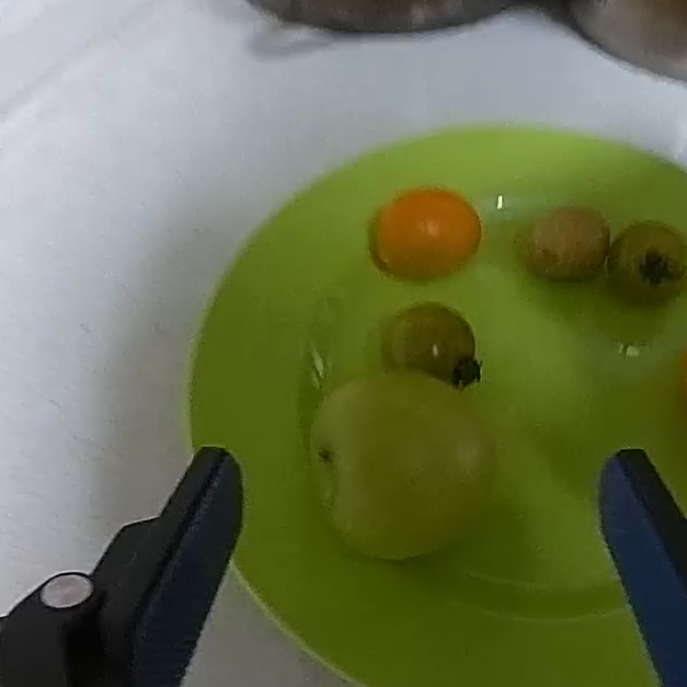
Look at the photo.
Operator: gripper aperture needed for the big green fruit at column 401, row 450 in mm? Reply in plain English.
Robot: About 45 millimetres, judging by the image.
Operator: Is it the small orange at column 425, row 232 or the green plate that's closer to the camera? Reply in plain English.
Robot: I'd say the green plate.
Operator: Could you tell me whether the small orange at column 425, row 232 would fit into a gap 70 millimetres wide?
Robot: Yes
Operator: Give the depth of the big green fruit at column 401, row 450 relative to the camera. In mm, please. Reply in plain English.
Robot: Depth: 155 millimetres.
